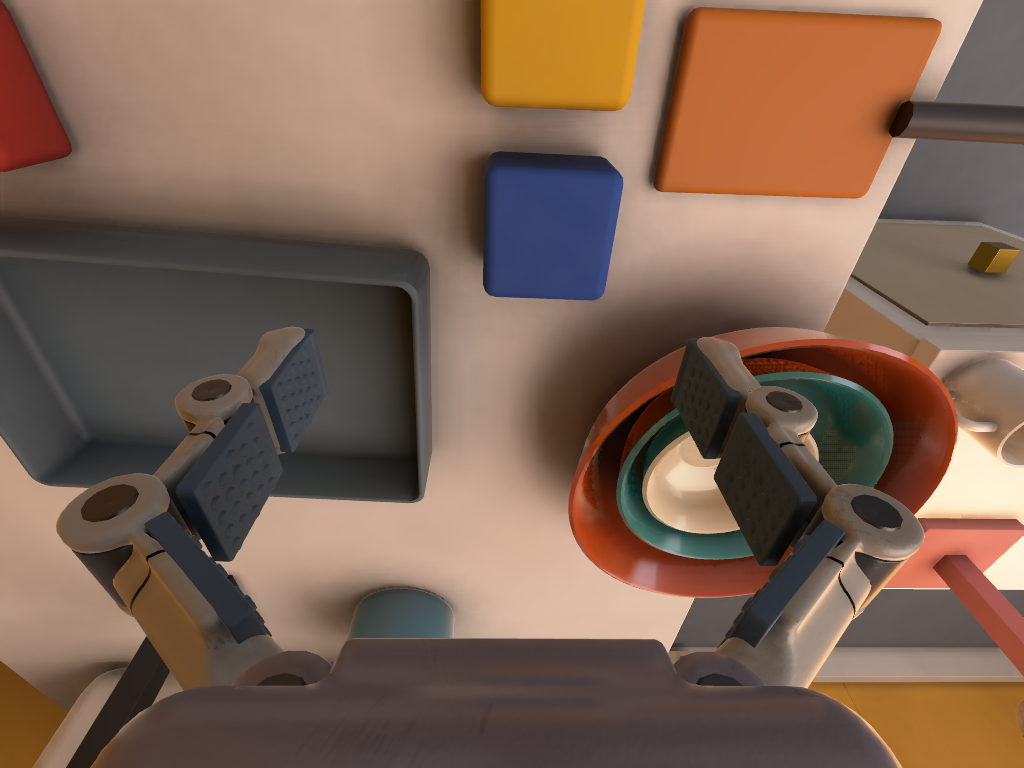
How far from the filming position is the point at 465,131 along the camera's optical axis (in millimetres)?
183

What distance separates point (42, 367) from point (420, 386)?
20.0cm

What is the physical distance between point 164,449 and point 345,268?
0.177m

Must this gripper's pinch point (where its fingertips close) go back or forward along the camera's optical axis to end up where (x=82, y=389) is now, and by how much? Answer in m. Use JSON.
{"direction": "forward", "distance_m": 0.107}

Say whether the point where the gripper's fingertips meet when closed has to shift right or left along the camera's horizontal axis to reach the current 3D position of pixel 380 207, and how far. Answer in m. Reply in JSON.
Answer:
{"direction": "left", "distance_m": 0.054}

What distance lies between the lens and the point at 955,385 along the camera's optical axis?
553mm

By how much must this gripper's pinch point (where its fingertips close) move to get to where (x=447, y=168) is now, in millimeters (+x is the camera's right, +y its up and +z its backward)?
(-24, 82, -51)

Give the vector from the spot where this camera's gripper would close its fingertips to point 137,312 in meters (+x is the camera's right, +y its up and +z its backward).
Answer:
(-0.176, 0.028, -0.082)

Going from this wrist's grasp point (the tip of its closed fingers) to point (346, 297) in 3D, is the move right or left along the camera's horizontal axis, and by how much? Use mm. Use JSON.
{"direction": "left", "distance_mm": 75}

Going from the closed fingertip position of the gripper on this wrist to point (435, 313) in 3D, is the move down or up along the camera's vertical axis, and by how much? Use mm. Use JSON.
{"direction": "up", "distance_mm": 29}

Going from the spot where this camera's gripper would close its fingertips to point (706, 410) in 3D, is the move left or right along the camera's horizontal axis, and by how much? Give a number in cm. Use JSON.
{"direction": "right", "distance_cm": 5.4}

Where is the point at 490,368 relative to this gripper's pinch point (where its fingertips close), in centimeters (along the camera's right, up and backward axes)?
(-0.9, 0.2, -10.8)

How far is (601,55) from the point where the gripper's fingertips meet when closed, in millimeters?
101

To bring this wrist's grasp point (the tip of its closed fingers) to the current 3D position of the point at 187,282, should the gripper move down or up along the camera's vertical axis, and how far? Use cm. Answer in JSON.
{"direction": "up", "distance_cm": 4.1}

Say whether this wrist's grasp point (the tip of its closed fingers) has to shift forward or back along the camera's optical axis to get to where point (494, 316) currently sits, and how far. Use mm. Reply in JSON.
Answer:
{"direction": "forward", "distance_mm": 91}

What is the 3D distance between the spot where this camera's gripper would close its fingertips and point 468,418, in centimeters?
13.3

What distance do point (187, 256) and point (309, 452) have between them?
13.0 centimetres

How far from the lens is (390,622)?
0.341m

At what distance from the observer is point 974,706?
6.876 feet

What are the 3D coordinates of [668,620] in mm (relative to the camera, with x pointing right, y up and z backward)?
(136, -205, -404)
